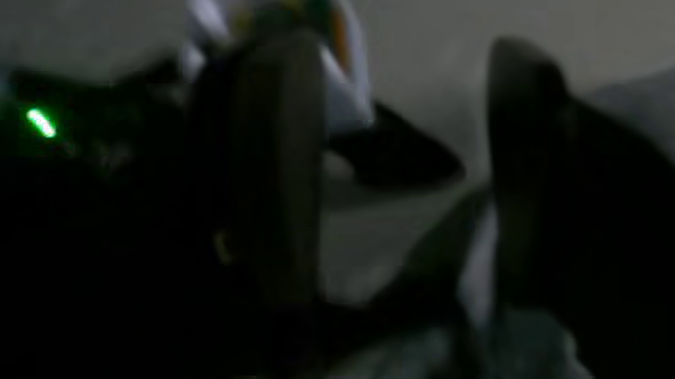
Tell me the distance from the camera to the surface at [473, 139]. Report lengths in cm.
About 26.3 cm
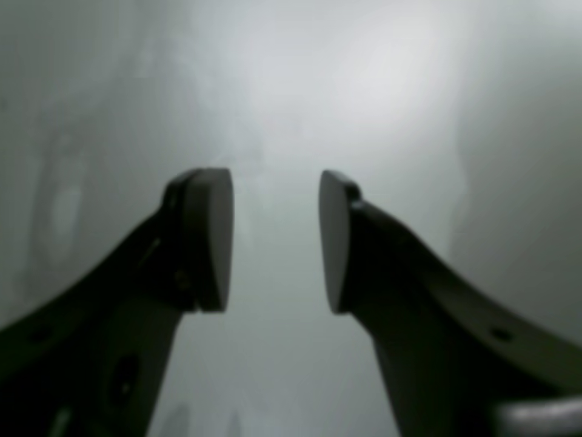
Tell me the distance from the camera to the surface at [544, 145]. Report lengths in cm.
About 36.8 cm
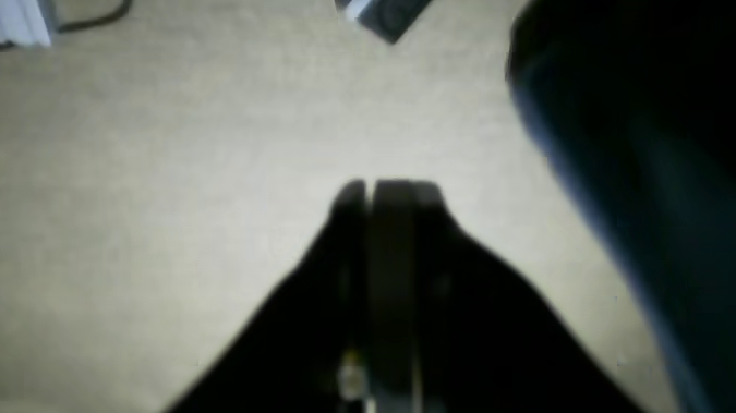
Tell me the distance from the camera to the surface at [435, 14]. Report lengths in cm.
About 88.0 cm
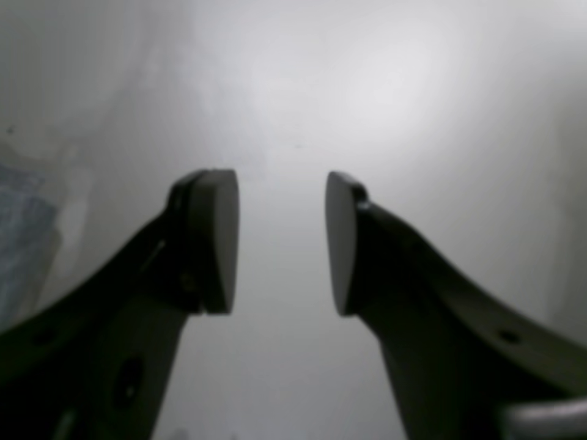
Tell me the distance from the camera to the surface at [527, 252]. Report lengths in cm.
About 35.0 cm
